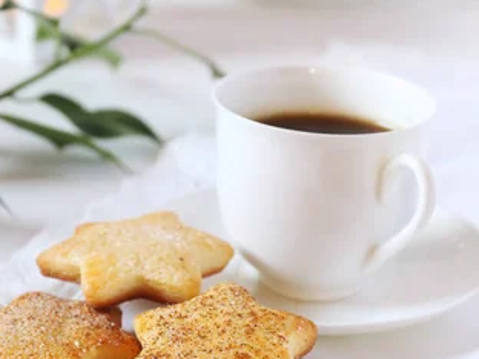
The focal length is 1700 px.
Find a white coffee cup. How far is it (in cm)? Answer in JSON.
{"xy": [323, 177], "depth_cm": 57.7}
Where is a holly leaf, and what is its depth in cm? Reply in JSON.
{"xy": [57, 135], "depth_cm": 70.8}
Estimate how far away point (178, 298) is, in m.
0.574
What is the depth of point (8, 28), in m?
0.860
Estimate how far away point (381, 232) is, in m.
0.591
